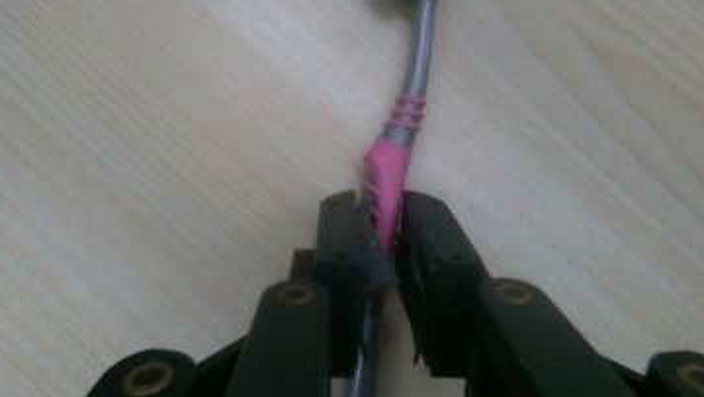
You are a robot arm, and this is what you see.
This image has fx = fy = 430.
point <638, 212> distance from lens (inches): 5
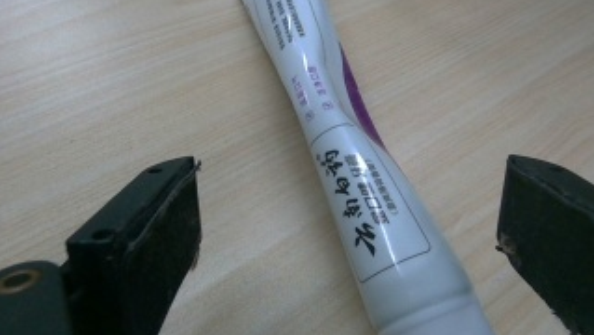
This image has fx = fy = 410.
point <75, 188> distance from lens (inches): 6
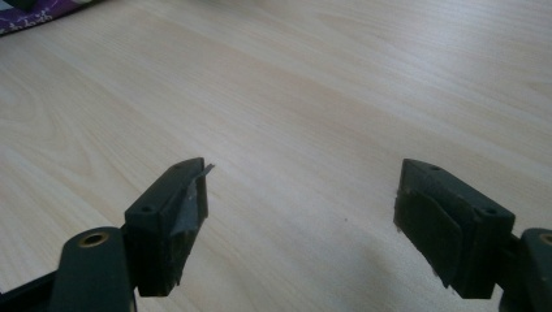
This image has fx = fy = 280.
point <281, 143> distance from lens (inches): 6
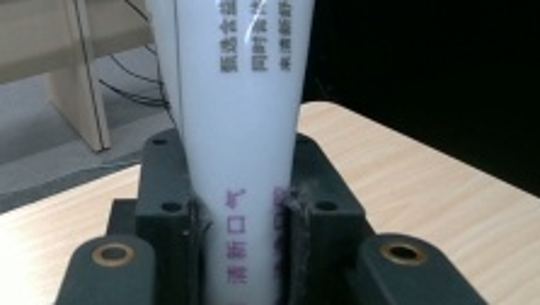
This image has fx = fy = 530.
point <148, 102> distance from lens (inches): 82
